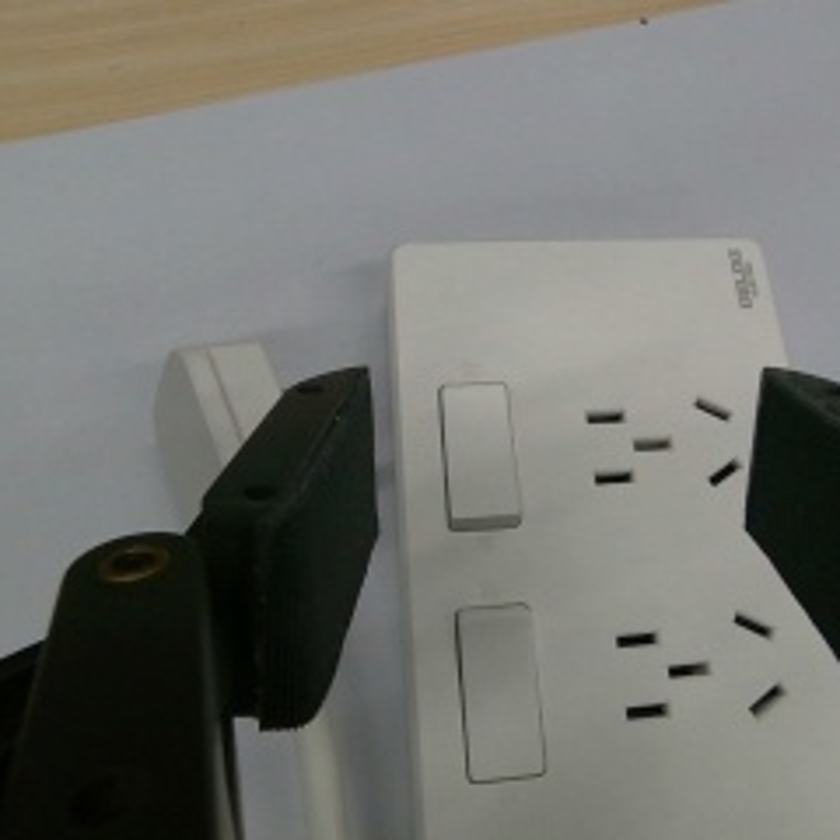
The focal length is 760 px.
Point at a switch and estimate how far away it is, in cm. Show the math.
Location: (481, 470)
Edges: (473, 387), (486, 530)
Span in the image = sqrt((486 - 473)^2 + (530 - 387)^2) = 144 px
Actual span ≈ 2.9 cm
Distance from the camera = focal length * actual span / span in the image = 760 * 2.9 / 144 = 15.3 cm
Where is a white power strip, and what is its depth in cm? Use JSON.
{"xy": [642, 708], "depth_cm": 13.8}
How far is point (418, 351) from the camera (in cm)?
15.6
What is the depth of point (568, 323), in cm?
16.2
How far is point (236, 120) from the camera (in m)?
0.197
